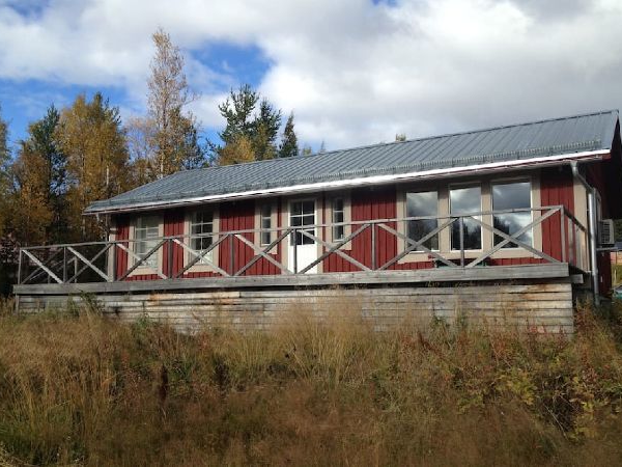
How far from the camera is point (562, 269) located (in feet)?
26.1

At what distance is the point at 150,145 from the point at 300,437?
81.2ft

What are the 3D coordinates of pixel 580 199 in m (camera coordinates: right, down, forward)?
(5.09, -0.64, 10.62)

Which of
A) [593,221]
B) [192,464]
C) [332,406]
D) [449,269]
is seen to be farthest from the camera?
[593,221]

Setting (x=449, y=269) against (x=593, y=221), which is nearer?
(x=449, y=269)

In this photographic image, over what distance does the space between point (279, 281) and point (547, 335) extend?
16.2ft

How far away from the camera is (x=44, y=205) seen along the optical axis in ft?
88.8

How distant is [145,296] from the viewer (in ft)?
39.2

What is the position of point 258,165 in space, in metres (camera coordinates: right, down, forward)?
(-1.60, -2.08, 17.28)

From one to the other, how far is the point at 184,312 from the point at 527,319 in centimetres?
686

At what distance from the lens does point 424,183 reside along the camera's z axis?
1214 centimetres

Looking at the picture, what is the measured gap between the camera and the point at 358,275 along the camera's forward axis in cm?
955

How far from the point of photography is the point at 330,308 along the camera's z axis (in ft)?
25.9

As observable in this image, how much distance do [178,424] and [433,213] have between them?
7.81 metres

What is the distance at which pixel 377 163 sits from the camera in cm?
1298

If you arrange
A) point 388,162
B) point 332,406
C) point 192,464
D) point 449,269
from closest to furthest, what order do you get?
point 192,464 → point 332,406 → point 449,269 → point 388,162

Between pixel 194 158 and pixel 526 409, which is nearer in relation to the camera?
pixel 526 409

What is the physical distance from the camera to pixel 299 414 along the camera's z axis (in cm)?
556

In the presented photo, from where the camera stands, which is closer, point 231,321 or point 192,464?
point 192,464

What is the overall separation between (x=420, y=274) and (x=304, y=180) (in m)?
4.74

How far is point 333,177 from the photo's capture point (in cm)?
1261

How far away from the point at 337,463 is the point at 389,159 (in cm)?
950

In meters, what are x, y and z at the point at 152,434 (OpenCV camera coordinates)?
(-1.52, 1.93, 5.44)
